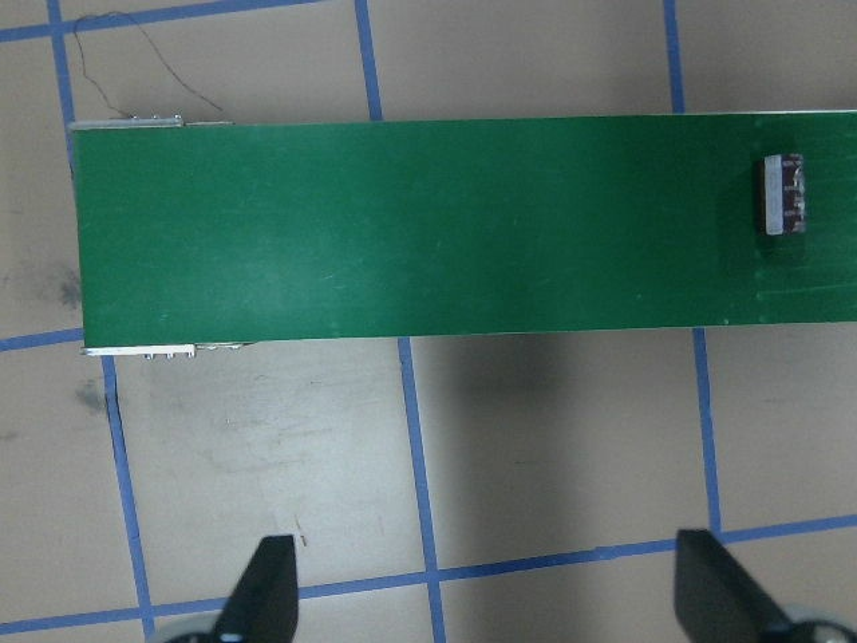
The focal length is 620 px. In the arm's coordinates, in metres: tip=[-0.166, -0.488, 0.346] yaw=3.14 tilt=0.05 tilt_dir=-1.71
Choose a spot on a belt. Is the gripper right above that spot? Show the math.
Belt: pixel (401, 227)
Spot straight below the gripper: (444, 370)
Offset right in the image ~ -0.031 m
Offset up in the image ~ 0.112 m
Image right, in the arm's axes = (cos(yaw), sin(yaw)) = (cos(3.14), sin(3.14)) = (-1.000, 0.002)
Image up, in the arm's axes = (-sin(yaw), cos(yaw)) = (-0.002, -1.000)
Move = offset right * image right + offset up * image up = -0.031 * (-1.000, 0.002) + 0.112 * (-0.002, -1.000) = (0.031, -0.112) m
Goal = tip + move = (-0.166, -0.488) + (0.031, -0.112) = (-0.135, -0.600) m
Distance to move = sqrt(0.031**2 + (-0.112)**2) = 0.116 m
Lined up (within 0.02 m)? 0.116 >= 0.02, so no
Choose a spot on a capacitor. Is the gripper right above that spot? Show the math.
Capacitor: pixel (785, 194)
Spot straight below the gripper: (444, 370)
Offset right in the image ~ 0.233 m
Offset up in the image ~ 0.130 m
Image right, in the arm's axes = (cos(yaw), sin(yaw)) = (cos(3.14), sin(3.14)) = (-1.000, 0.002)
Image up, in the arm's axes = (-sin(yaw), cos(yaw)) = (-0.002, -1.000)
Move = offset right * image right + offset up * image up = 0.233 * (-1.000, 0.002) + 0.130 * (-0.002, -1.000) = (-0.233, -0.130) m
Goal = tip + move = (-0.166, -0.488) + (-0.233, -0.130) = (-0.399, -0.618) m
Distance to move = sqrt((-0.233)**2 + (-0.130)**2) = 0.267 m
Lined up (within 0.02 m)? 0.267 >= 0.02, so no
